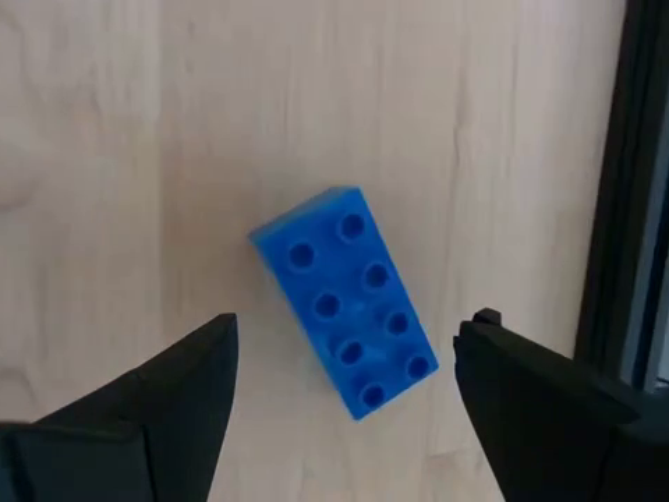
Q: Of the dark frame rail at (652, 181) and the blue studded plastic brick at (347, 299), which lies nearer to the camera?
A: blue studded plastic brick
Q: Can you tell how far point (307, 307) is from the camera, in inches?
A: 4.7
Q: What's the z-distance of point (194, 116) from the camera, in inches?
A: 4.8
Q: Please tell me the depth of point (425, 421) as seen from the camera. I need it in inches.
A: 6.4
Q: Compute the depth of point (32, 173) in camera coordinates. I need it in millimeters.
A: 111
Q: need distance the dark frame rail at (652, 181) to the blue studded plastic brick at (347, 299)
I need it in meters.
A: 0.114
